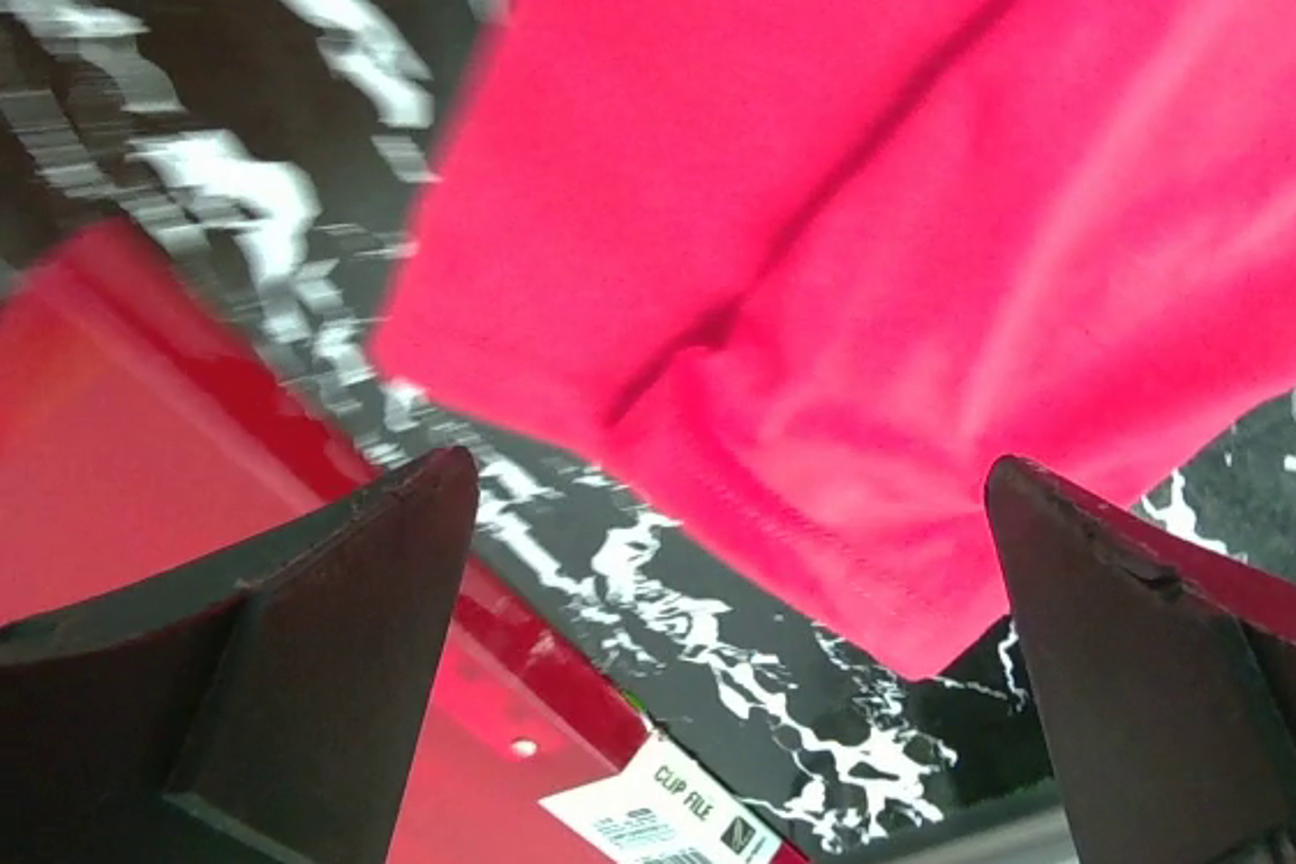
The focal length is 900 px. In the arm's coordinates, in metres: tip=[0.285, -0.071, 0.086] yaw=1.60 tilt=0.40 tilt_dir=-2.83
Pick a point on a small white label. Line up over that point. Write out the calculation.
Small white label: at (664, 818)
Going straight down, the gripper lands at: (769, 308)
Offset right in the picture ≈ -0.032 m
Offset up in the picture ≈ -0.194 m
Picture right, in the arm's axes = (cos(yaw), sin(yaw)) = (cos(1.60), sin(1.60)) = (-0.029, 1.000)
Picture up, in the arm's axes = (-sin(yaw), cos(yaw)) = (-1.000, -0.029)
Move = offset right · picture right + offset up · picture up = -0.032 · (-0.029, 1.000) + (-0.194) · (-1.000, -0.029) = (0.195, -0.026) m
Target = tip + move = (0.285, -0.071) + (0.195, -0.026) = (0.480, -0.097) m
Distance to move = √(0.195² + (-0.026)²) = 0.197 m
Lined up to begin with (within 0.02 m)? 0.197 ≥ 0.02, so no
